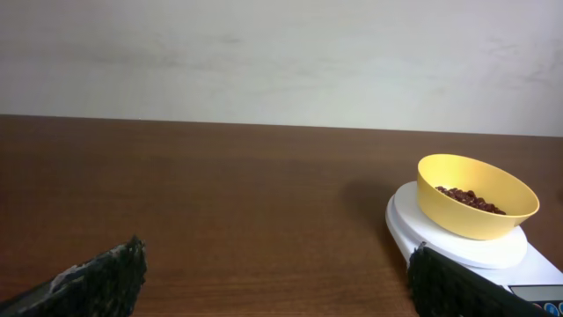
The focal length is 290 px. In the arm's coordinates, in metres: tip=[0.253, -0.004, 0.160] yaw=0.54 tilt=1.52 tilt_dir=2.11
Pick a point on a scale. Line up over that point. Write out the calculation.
Scale: at (503, 259)
Spot straight below the gripper: below the image
Gap right in the image ≈ 0.234 m
Gap up in the image ≈ 0.136 m
Image right, in the arm's axes = (cos(yaw), sin(yaw)) = (cos(0.54), sin(0.54)) = (0.858, 0.514)
Image up, in the arm's axes = (-sin(yaw), cos(yaw)) = (-0.514, 0.858)
Move = gap right × image right + gap up × image up = 0.234 × (0.858, 0.514) + 0.136 × (-0.514, 0.858) = (0.131, 0.237) m
Goal = tip + move = (0.253, -0.004) + (0.131, 0.237) = (0.384, 0.233) m
Distance to move = √(0.131² + 0.237²) = 0.271 m
Lined up already (within 0.02 m)? 0.271 ≥ 0.02, so no
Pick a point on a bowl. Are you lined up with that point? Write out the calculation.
Bowl: at (450, 171)
Spot straight below the gripper: below the image
Gap right in the image ≈ 0.225 m
Gap up in the image ≈ 0.249 m
Image right, in the arm's axes = (cos(yaw), sin(yaw)) = (cos(0.54), sin(0.54)) = (0.858, 0.514)
Image up, in the arm's axes = (-sin(yaw), cos(yaw)) = (-0.514, 0.858)
Move = gap right × image right + gap up × image up = 0.225 × (0.858, 0.514) + 0.249 × (-0.514, 0.858) = (0.065, 0.329) m
Goal = tip + move = (0.253, -0.004) + (0.065, 0.329) = (0.318, 0.325) m
Distance to move = √(0.065² + 0.329²) = 0.335 m
Lined up (within 0.02 m)? 0.335 ≥ 0.02, so no
